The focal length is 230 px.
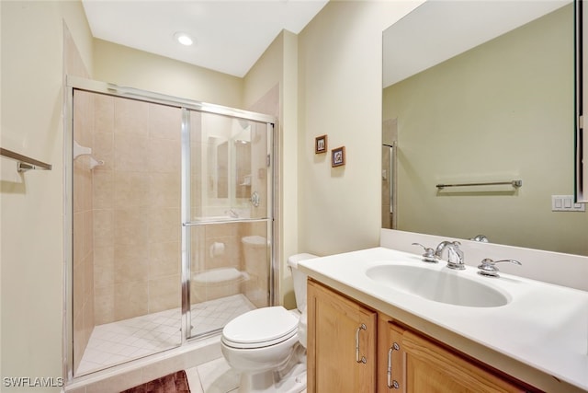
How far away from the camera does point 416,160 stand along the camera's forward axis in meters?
1.18

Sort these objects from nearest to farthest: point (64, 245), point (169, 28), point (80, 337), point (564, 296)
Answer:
point (564, 296)
point (64, 245)
point (80, 337)
point (169, 28)

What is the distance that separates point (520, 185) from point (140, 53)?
2.96 meters

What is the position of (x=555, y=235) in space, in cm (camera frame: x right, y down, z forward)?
(86, 13, 76)

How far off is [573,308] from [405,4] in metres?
1.42

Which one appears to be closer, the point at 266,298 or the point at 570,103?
the point at 570,103

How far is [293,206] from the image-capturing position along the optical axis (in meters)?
2.01

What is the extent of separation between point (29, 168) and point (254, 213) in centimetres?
139

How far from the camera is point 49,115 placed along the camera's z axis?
1092mm

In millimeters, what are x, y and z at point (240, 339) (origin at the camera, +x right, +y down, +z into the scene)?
(-290, 769, 1242)

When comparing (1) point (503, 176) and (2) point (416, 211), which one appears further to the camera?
(2) point (416, 211)

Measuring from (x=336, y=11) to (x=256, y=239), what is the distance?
1.86m

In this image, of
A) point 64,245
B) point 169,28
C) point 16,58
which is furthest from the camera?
point 169,28

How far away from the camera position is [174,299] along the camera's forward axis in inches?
90.6

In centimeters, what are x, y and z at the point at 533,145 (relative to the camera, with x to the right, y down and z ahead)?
(84, -18, 81)

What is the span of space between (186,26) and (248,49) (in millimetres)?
543

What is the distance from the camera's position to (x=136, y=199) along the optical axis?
7.13 feet

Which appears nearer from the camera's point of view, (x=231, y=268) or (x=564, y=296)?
(x=564, y=296)

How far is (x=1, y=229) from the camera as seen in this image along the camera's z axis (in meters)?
0.71

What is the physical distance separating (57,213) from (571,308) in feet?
6.78

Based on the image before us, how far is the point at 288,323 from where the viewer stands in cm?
141

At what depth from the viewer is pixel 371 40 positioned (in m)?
1.36

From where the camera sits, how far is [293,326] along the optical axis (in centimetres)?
138
